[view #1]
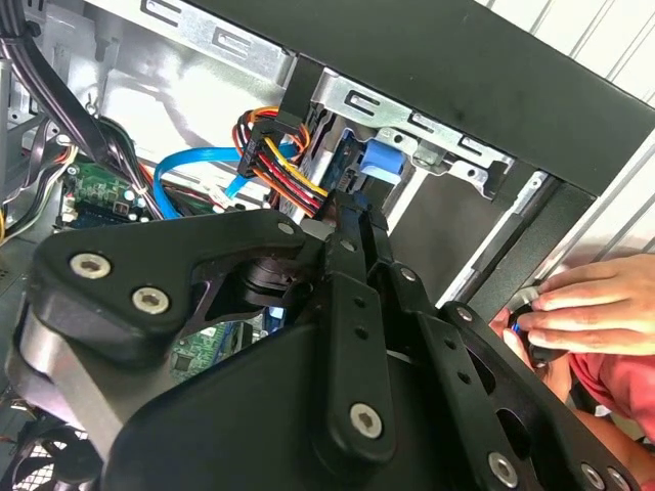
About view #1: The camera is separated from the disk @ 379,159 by 16.3 cm.
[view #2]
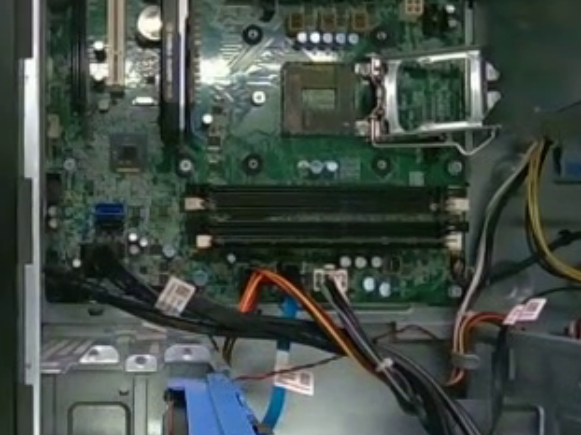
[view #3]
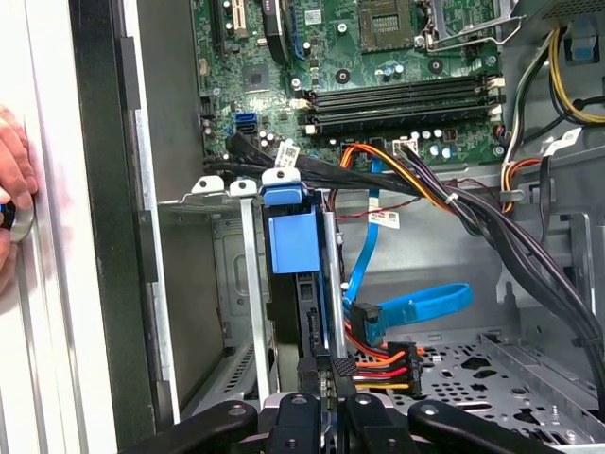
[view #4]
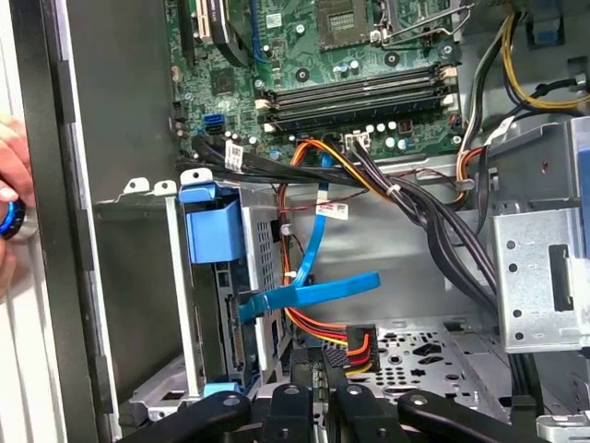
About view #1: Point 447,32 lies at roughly 12.7 cm from the camera.
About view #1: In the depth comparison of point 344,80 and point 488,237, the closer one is point 344,80.
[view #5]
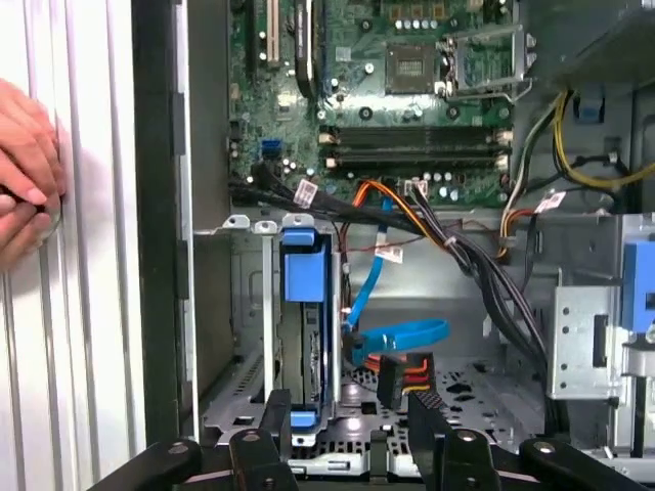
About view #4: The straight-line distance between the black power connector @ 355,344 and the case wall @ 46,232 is 16.6 cm.
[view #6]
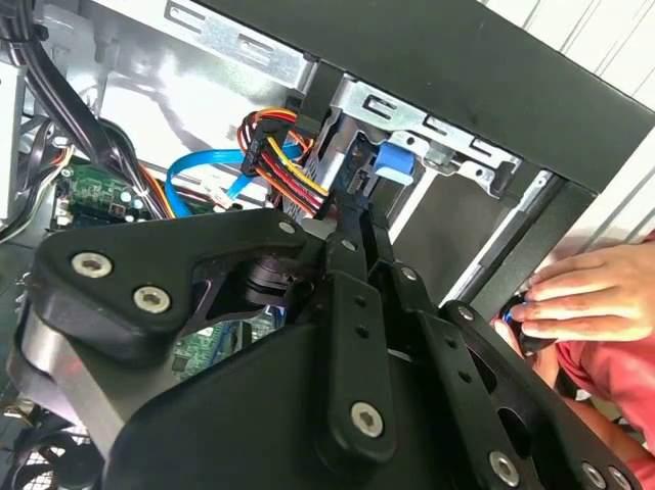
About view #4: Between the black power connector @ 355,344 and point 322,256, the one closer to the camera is the black power connector @ 355,344.
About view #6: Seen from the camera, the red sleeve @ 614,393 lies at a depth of 60.0 cm.
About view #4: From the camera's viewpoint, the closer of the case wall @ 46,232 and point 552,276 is point 552,276.
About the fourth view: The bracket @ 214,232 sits 18.5 cm from the camera.
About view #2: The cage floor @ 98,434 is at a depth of 41.9 cm.
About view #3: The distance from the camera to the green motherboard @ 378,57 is 30.4 cm.
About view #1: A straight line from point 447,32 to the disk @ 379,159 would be 5.2 cm long.
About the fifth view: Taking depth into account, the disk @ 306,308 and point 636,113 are 34.1 cm apart.
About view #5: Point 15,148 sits 34.2 cm from the camera.
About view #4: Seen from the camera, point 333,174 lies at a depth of 26.1 cm.
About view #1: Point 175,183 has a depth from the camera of 32.1 cm.
